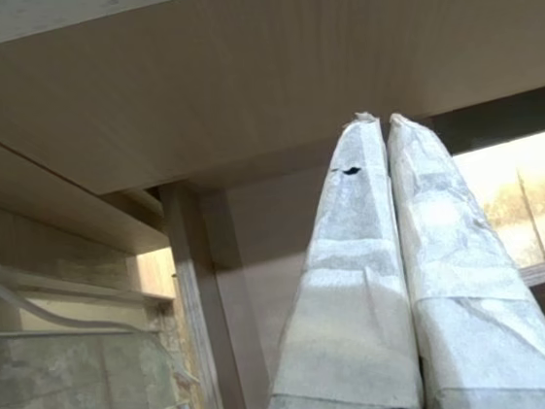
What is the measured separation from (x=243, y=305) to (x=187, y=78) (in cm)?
39.4

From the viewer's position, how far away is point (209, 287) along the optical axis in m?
0.652

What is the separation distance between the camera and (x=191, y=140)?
44.1 cm

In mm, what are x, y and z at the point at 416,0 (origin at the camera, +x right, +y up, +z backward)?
(72, 104, -311)

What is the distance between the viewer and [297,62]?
0.355 metres

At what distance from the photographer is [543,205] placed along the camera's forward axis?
0.741 m

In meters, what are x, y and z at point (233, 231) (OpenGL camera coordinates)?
(-0.044, -0.030, -0.710)

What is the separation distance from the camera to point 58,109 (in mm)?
344

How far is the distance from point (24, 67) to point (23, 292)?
0.833 ft

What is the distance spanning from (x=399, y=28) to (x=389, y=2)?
0.119ft

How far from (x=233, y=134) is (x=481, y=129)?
41.2 centimetres

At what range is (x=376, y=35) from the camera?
343mm

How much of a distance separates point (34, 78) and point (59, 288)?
28.6 centimetres

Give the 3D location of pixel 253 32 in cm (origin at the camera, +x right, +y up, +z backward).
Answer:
(-1.0, 8.5, -30.9)

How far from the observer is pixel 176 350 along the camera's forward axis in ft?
2.893

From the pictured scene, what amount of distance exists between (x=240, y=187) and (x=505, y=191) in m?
0.316

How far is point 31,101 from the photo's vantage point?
329 millimetres

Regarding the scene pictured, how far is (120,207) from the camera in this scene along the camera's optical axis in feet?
1.848
